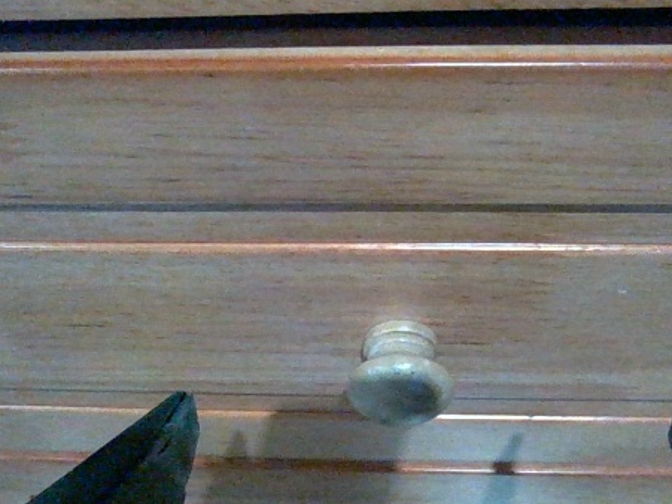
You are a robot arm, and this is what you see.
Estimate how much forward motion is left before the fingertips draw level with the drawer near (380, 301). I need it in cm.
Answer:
2.4 centimetres.
